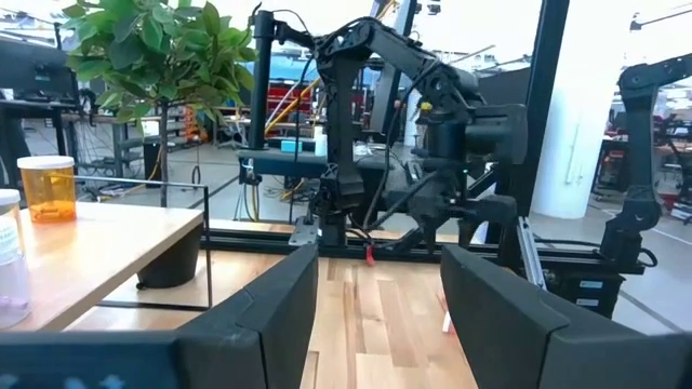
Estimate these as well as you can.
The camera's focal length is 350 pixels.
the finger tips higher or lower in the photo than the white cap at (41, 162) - Lower
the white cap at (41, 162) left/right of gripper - Left
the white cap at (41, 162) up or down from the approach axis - Down
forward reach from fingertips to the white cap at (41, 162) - 25.0 cm
